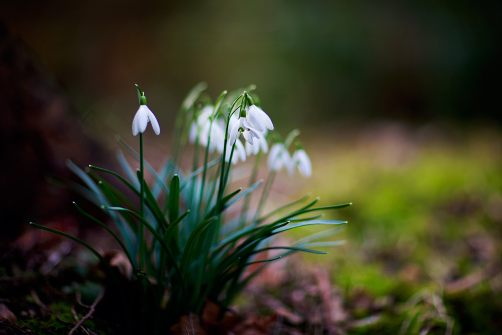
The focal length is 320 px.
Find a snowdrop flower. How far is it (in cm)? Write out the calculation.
Pixel: (144, 119)
Endpoints: (143, 94), (144, 132)
Span in pixels = √((144 - 143)² + (132 - 94)²) = 38 px
True span ≈ 2.2 cm
Distance = focal length × true span / span in pixels = 320 × 2.2 / 38 = 18.5 cm
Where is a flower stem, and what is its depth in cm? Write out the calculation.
Pixel: (141, 201)
Endpoints: (141, 133), (141, 267)
Span in pixels = 267 - 133 = 134 px
True span ≈ 8.6 cm
Distance = focal length × true span / span in pixels = 320 × 8.6 / 134 = 20.5 cm
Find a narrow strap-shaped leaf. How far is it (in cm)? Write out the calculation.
Pixel: (83, 244)
Endpoints: (29, 222), (121, 286)
Span in pixels = √((121 - 29)² + (286 - 222)²) = 112 px
True span ≈ 7.4 cm
Distance = focal length × true span / span in pixels = 320 × 7.4 / 112 = 21.1 cm
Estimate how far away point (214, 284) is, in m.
0.24
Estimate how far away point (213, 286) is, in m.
0.24
